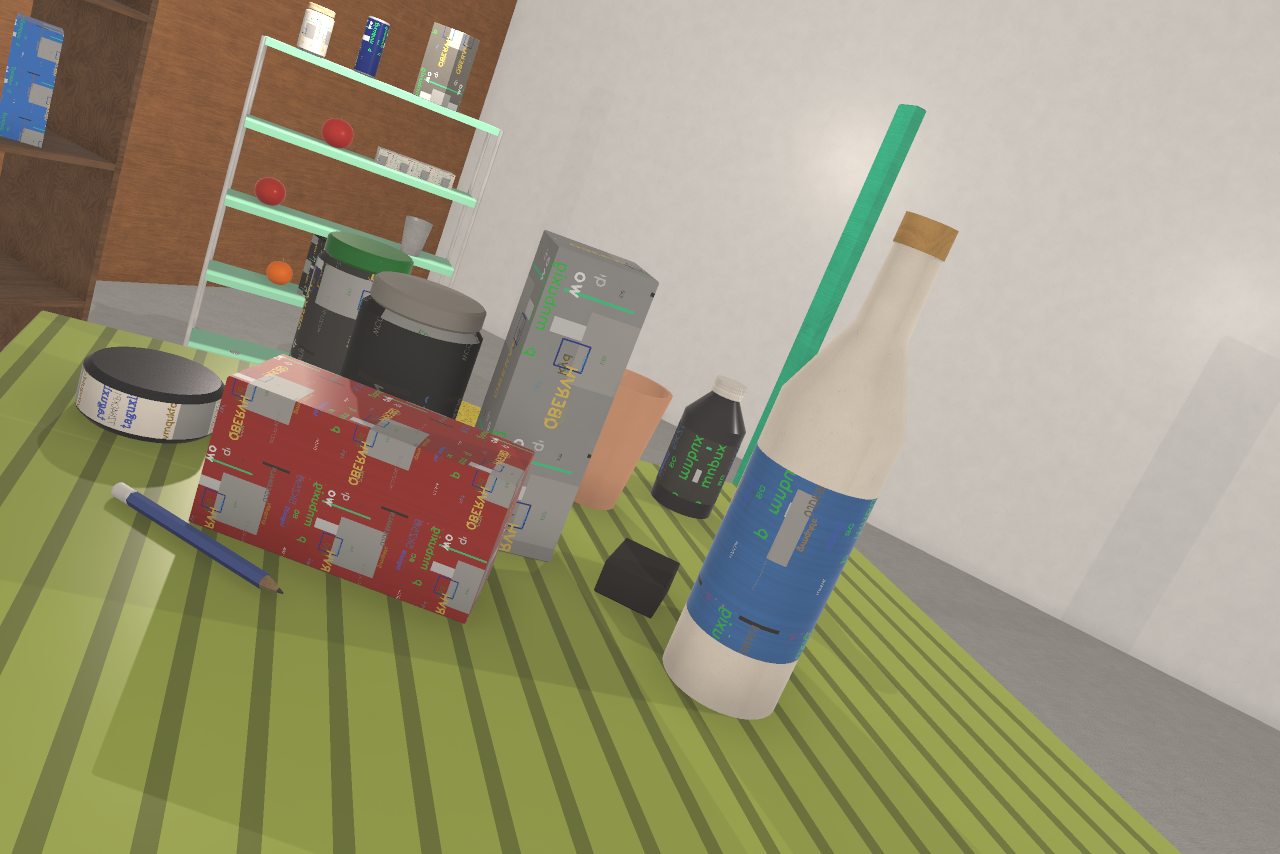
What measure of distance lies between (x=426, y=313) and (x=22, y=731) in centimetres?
31.7

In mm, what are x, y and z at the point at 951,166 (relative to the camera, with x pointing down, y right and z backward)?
(-1042, 1246, -3610)

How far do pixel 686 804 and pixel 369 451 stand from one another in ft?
0.806

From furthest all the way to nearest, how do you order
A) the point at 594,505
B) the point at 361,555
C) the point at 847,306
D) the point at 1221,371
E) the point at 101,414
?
the point at 847,306 > the point at 1221,371 > the point at 594,505 > the point at 101,414 > the point at 361,555

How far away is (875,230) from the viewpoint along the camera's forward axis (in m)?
3.750

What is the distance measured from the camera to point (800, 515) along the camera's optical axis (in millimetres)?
497

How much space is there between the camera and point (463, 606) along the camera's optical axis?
511 millimetres

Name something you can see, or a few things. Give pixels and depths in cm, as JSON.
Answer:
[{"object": "pencil", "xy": [195, 537], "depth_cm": 48.1}, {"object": "can", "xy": [149, 395], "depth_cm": 56.1}]

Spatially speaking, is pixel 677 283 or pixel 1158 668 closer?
pixel 1158 668

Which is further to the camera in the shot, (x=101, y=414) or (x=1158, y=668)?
(x=1158, y=668)

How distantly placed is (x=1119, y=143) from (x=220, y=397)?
3.610 m

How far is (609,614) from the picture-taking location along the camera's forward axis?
59.2 cm

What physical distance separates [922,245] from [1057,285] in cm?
339.0

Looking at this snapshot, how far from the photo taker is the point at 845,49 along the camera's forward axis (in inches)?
146.76

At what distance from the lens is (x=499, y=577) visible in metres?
0.582

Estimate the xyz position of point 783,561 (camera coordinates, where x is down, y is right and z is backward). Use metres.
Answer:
(0.075, 0.080, -0.504)

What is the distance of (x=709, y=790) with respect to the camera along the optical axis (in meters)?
0.456

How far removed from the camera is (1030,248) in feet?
11.565
